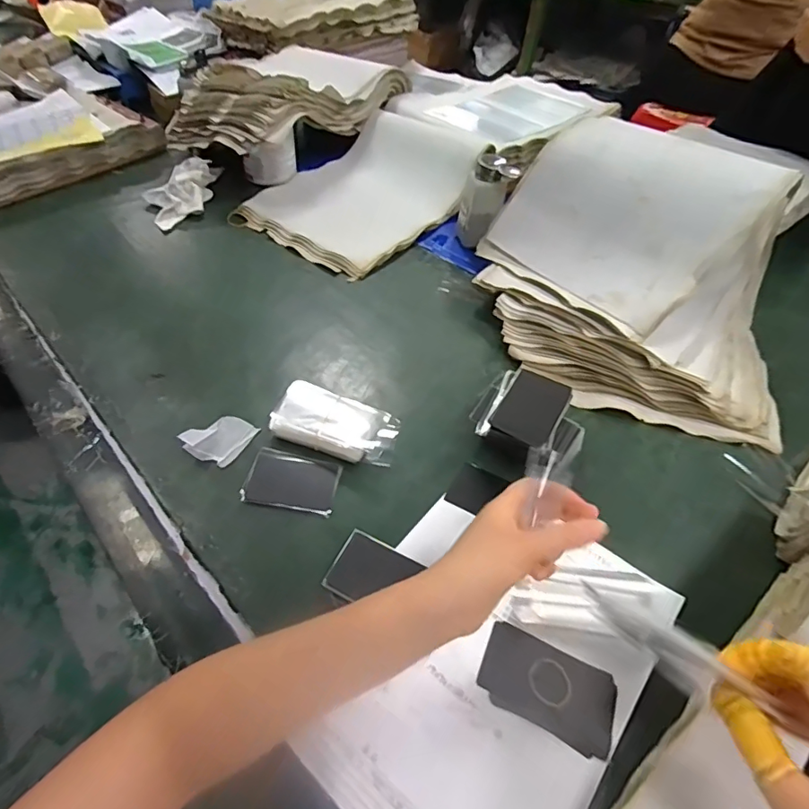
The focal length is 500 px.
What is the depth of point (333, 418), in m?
0.52
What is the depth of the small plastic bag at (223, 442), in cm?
52.9
